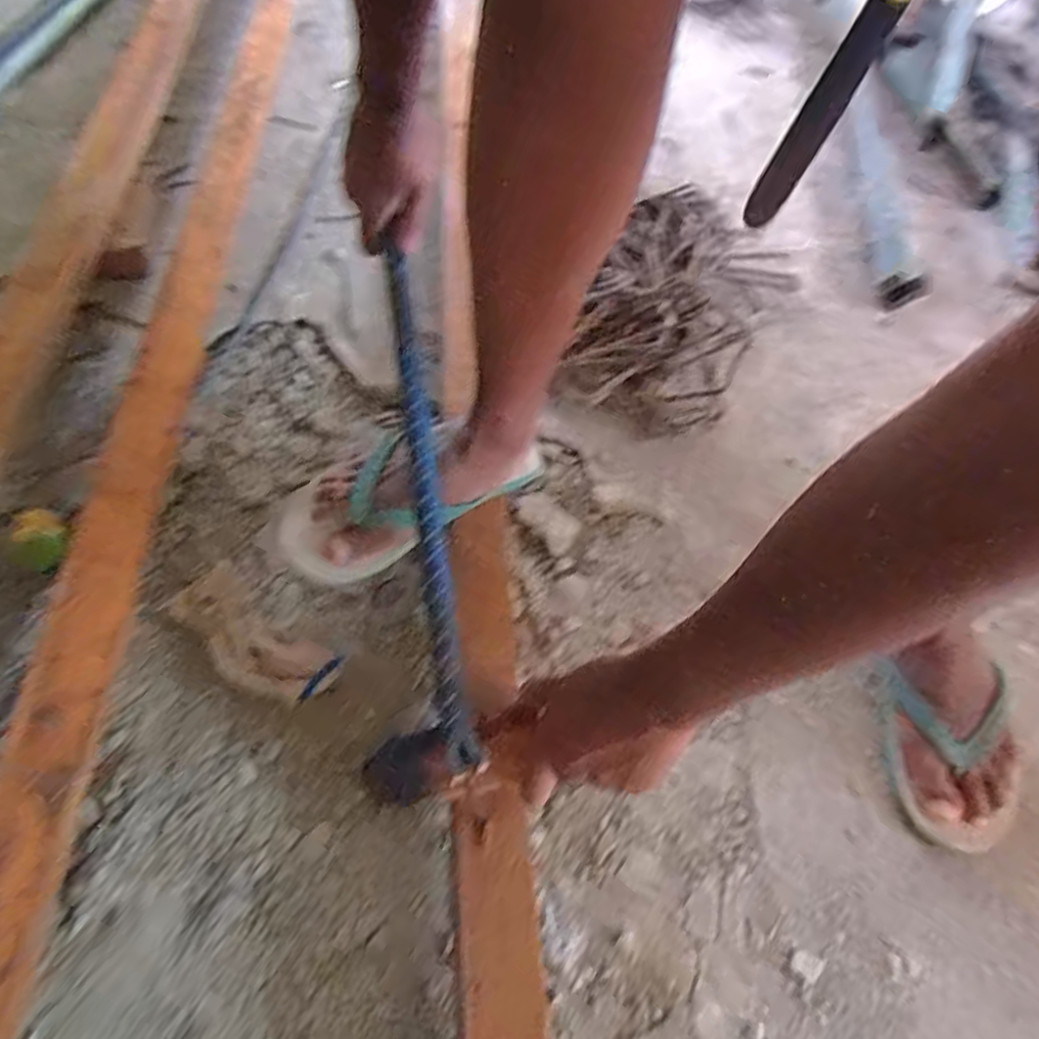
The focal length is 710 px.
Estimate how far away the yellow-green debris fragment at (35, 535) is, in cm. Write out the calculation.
Edge pixels: (39, 507), (39, 571)
True size ≈ 6.3 cm
Apparent size = 571 − 507 = 64 px
Distance from the camera = focal length × true size ÷ apparent size = 710 × 6.3 ÷ 64 = 69.9 cm
